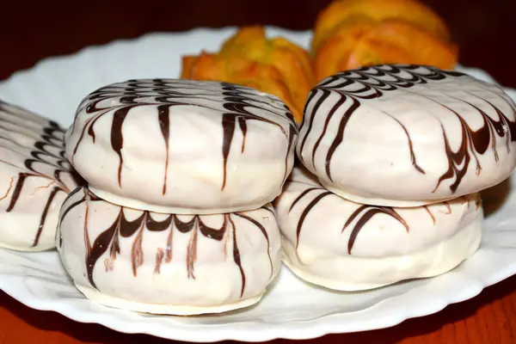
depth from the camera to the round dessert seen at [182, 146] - 0.34 m
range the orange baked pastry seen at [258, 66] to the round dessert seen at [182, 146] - 0.11 m
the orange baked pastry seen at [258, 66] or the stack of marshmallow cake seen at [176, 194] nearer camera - the stack of marshmallow cake
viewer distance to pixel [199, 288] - 0.35 m
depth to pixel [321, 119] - 0.37 m
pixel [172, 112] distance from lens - 0.35 m
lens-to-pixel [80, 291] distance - 0.36 m
